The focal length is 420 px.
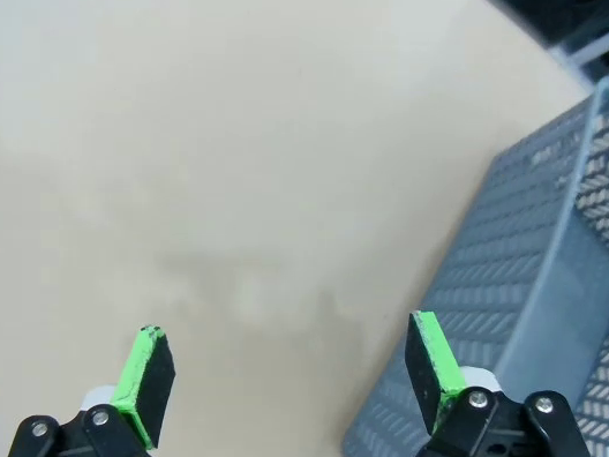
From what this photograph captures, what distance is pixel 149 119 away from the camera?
269 millimetres

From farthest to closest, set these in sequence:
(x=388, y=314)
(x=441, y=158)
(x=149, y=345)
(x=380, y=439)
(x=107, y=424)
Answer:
1. (x=441, y=158)
2. (x=388, y=314)
3. (x=380, y=439)
4. (x=149, y=345)
5. (x=107, y=424)

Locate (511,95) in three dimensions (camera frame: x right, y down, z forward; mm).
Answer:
(188, -122, 338)

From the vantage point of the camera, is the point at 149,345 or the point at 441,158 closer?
the point at 149,345

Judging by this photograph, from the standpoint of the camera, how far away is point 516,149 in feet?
0.962

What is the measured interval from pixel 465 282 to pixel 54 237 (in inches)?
10.56

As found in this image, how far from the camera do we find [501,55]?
1.126 feet

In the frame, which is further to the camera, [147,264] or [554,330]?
[554,330]

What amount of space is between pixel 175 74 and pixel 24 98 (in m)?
0.118

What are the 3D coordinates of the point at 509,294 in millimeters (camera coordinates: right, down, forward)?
(105, 33, 197)

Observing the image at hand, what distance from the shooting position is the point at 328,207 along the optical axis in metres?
0.287

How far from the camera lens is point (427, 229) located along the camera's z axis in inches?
11.82

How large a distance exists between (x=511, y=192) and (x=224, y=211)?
193 millimetres

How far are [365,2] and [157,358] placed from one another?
0.320 m

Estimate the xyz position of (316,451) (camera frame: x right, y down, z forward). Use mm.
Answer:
(9, 153, 262)

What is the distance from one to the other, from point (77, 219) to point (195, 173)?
0.086 m

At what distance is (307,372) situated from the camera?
0.269 m

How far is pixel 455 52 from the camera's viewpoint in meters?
0.331

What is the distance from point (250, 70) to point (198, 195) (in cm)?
9.9

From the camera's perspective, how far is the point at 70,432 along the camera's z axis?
0.279 ft

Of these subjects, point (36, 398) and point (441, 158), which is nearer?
point (36, 398)

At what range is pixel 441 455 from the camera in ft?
0.240

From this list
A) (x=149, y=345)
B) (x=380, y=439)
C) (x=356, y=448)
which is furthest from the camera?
(x=356, y=448)
